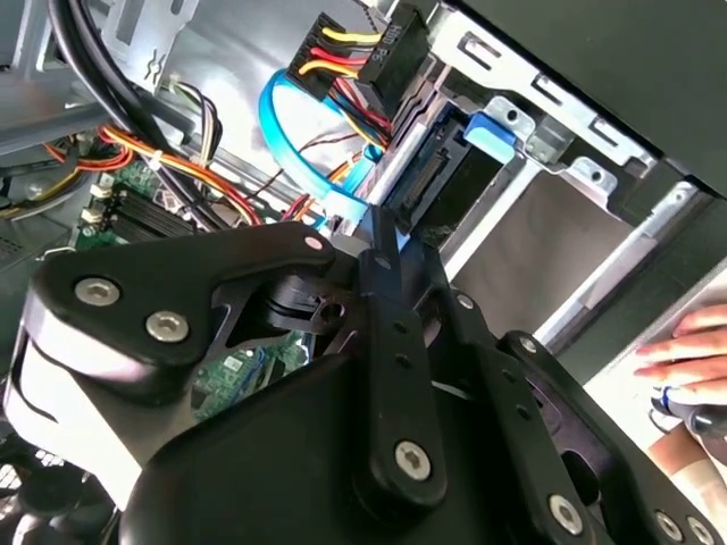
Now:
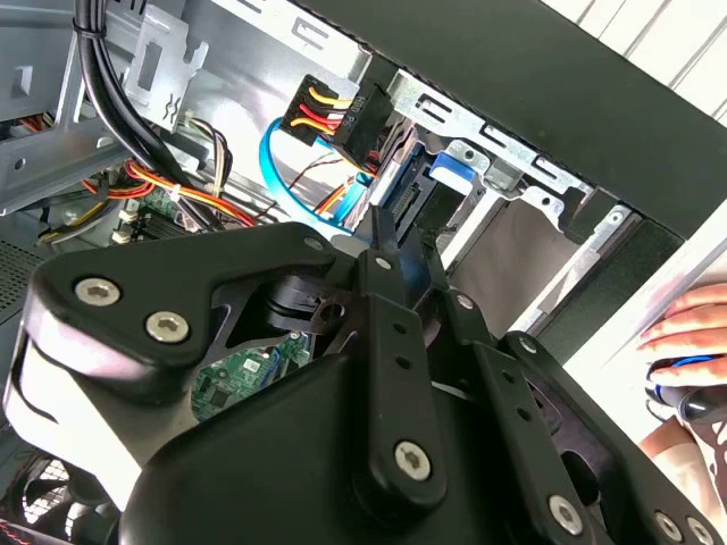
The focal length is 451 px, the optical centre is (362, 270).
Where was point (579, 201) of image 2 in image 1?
[639, 175]
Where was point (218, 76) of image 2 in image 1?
[208, 40]
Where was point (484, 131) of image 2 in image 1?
[537, 83]
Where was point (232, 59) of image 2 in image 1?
[225, 21]
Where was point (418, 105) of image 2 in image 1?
[460, 46]
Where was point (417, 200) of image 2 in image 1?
[444, 170]
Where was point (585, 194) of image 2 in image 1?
[647, 167]
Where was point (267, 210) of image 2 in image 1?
[257, 192]
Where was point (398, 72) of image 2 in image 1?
[438, 3]
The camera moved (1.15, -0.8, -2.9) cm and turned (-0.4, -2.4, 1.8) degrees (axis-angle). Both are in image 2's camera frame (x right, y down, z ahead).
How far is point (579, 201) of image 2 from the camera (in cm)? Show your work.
Same point in image 1: (639, 175)
Lens distortion: small
Without the rotation = (639, 175) rotated by (0.4, 2.4, -1.8) degrees = (663, 160)
Parallax in x = 663 - 579 = 84 px
Pixels from centre = 663 - 362 = 301 px
Depth = (focal length · move right - pixels from centre · move ahead) / parallax = (451 · 1.15 - 301 · (-2.9)) / 84 = (518.65 - (-872.9)) / 84 = 1391.55 / 84 = 16.6 cm
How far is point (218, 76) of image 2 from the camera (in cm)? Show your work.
Same point in image 1: (208, 40)
Lens distortion: small
Without the rotation = (208, 40) rotated by (0.4, 2.4, -1.8) degrees = (221, 44)
Parallax in y = 44 - 76 = -32 px
Pixels from centre = 44 - 270 = -226 px
Depth = (focal length · move down - pixels from centre · move ahead) / parallax = (451 · (-0.8) - (-226) · (-2.9)) / (-32) = (-360.8 - 655.4) / (-32) = -1016.2 / (-32) = 31.8 cm
